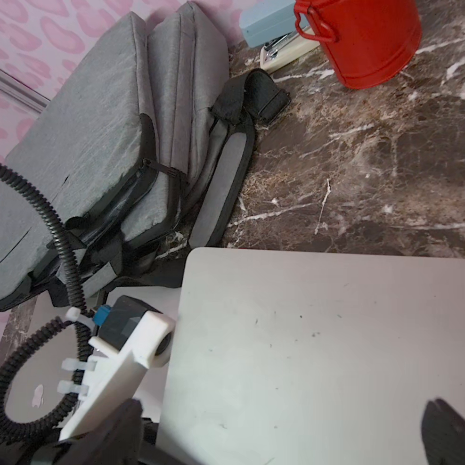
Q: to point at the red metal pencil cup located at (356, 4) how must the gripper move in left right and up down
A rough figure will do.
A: 6 cm right / 13 cm up
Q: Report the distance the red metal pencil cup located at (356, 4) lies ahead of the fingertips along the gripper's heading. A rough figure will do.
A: 24 cm
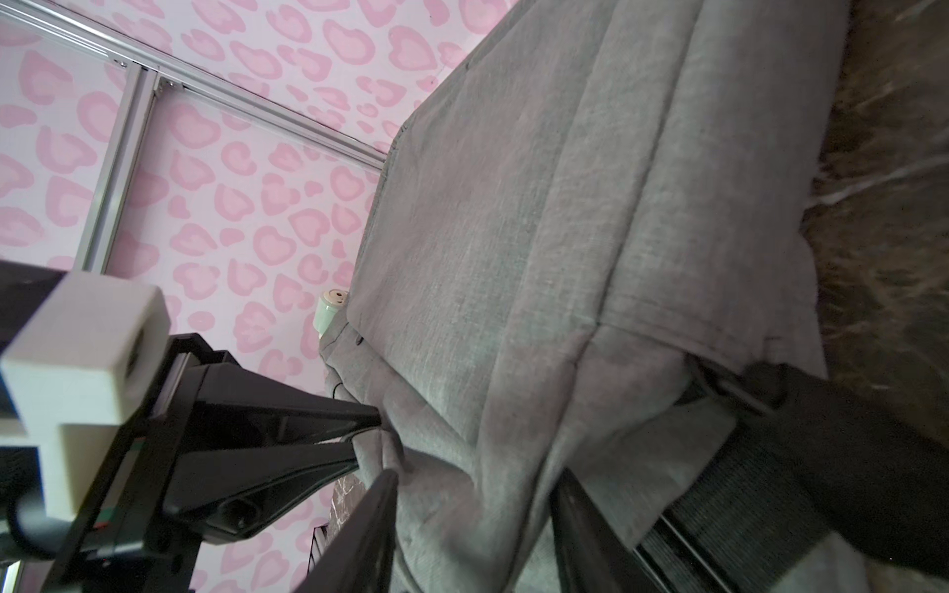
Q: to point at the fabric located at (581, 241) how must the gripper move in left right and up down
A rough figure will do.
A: 3 cm right / 6 cm up
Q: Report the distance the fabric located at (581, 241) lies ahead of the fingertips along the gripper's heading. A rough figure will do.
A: 3 cm
